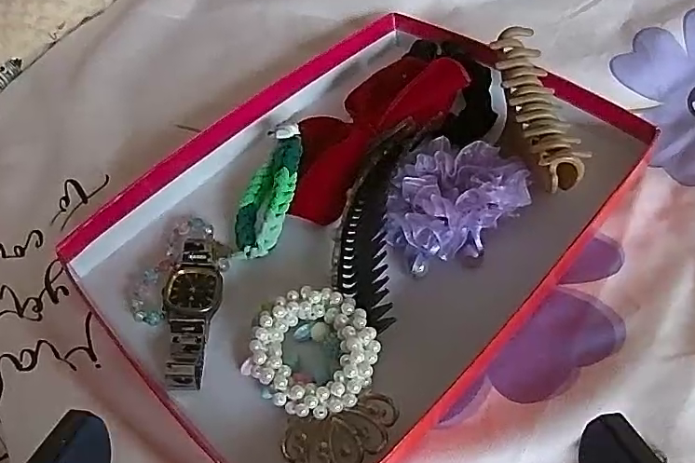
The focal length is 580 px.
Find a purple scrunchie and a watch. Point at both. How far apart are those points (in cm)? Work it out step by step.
Purple scrunchie: pixel (458, 193), depth ≈ 28.0 cm
Watch: pixel (194, 296), depth ≈ 28.1 cm
Offset across the image ≈ 14.1 cm
Depth offset = 28.1 - 28.0 = 0.1 cm
Distance = √(offset across the image² + depth offset²) = √(14.1² + 0.1²) = 14.1 cm
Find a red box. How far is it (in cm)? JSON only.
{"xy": [226, 132], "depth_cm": 34.8}
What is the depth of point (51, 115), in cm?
43.5
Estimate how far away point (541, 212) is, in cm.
29.7
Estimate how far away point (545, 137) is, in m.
0.27
